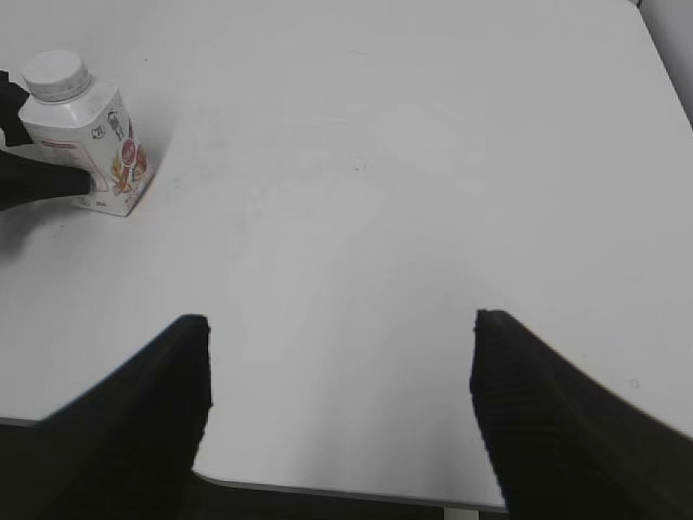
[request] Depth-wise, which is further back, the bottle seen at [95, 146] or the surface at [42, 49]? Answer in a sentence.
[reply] My answer is the surface at [42, 49].
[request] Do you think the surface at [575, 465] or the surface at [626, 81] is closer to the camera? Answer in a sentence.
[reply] That's the surface at [575, 465].
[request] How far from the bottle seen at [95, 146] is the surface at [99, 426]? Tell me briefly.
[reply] 0.360 m
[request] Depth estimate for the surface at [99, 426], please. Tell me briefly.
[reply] Maybe 0.076 m.
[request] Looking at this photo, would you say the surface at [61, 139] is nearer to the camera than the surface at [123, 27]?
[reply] yes
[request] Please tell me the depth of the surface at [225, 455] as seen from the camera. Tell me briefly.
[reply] 0.334 m.
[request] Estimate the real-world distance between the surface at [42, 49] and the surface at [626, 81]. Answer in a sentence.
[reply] I'd say 0.626 m.
